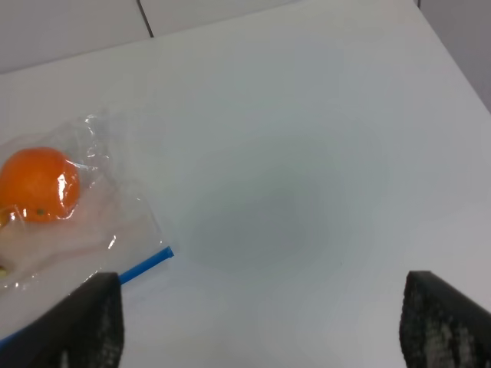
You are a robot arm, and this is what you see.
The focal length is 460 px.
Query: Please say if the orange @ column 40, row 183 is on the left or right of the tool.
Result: Should be left.
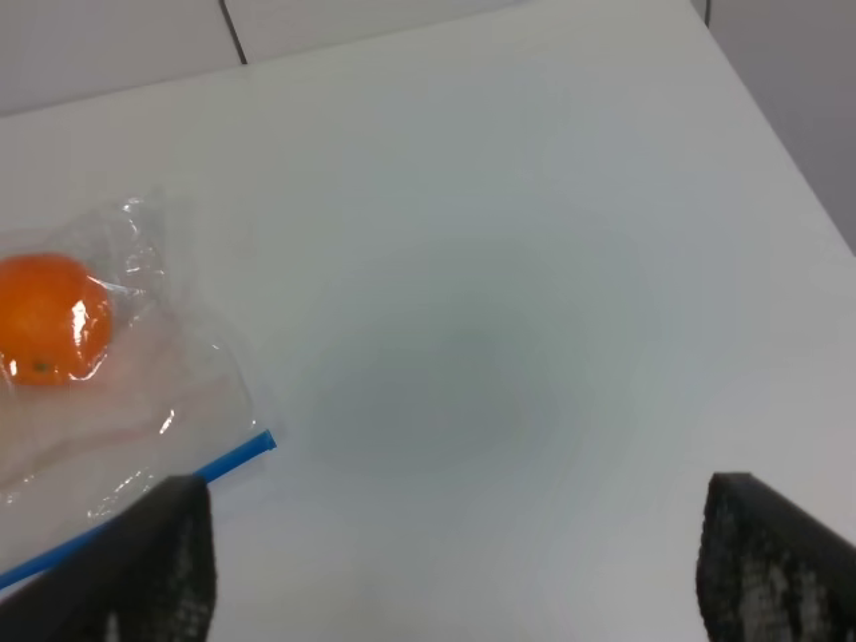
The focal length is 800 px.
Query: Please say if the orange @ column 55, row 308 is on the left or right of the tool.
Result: Should be left.
